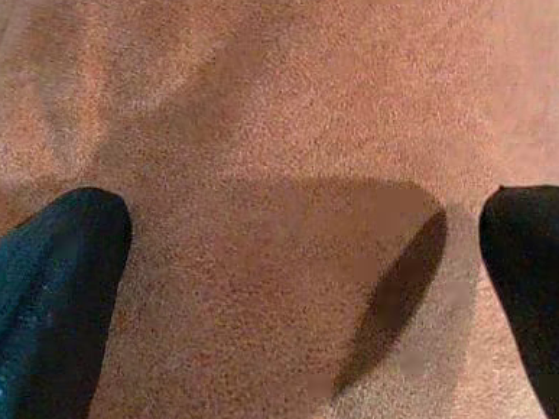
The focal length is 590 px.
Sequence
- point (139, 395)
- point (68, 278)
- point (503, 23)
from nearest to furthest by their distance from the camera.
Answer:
point (68, 278)
point (139, 395)
point (503, 23)

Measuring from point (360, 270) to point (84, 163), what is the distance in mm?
55

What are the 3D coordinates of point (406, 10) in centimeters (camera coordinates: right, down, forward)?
(2.8, -4.3, 12.6)

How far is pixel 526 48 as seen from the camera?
127 mm

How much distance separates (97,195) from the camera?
0.089m

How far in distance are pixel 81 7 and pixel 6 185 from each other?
0.128 feet

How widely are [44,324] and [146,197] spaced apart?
45mm

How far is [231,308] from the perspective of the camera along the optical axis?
0.337ft

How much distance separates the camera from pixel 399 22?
125 mm

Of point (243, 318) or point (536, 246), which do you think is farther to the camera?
point (243, 318)

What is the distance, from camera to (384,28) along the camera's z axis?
12.4cm

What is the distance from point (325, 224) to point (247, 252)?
0.016 m

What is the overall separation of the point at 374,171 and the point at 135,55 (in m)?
0.053

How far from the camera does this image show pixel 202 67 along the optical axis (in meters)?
0.114

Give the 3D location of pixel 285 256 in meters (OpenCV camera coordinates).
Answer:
(0.001, 0.008, 0.108)

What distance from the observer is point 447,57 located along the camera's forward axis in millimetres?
125

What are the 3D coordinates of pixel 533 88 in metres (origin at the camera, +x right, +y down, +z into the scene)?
(0.054, -0.026, 0.125)

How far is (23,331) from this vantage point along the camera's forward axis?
0.063 meters

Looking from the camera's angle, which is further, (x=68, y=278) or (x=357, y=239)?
(x=357, y=239)

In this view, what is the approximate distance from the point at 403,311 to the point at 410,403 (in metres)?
0.016

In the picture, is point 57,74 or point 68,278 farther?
point 57,74

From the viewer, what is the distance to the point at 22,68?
0.112m

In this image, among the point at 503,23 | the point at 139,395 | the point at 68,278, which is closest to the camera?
the point at 68,278
